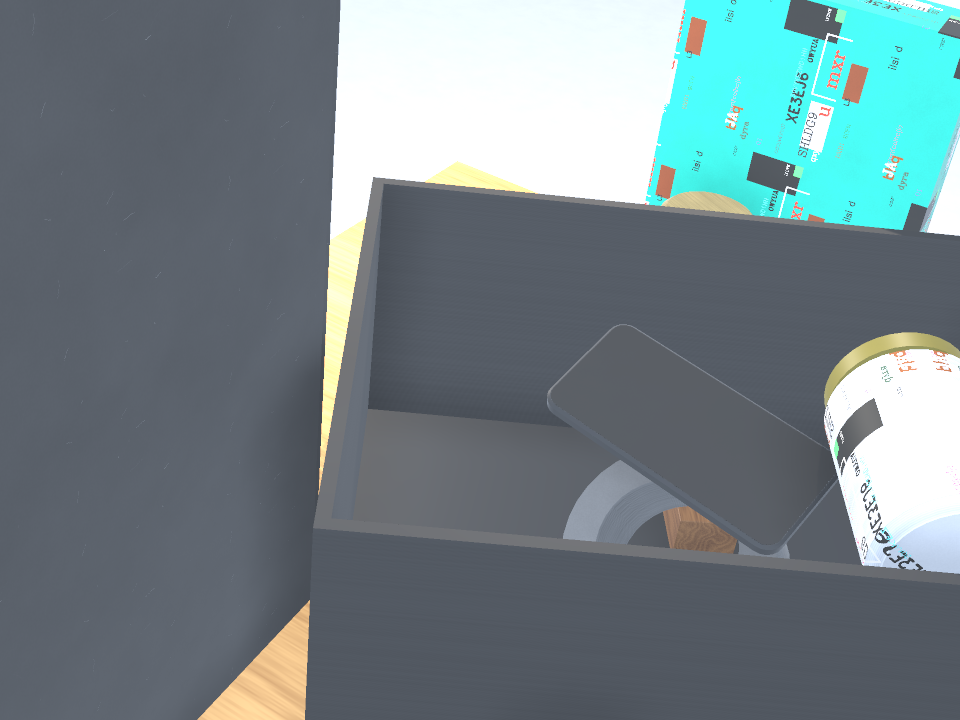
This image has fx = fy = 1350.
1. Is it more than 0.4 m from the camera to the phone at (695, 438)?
yep
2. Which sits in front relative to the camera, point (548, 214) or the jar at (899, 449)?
the jar at (899, 449)
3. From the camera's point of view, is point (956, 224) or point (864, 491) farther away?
point (956, 224)
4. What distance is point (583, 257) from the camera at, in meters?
0.813 m
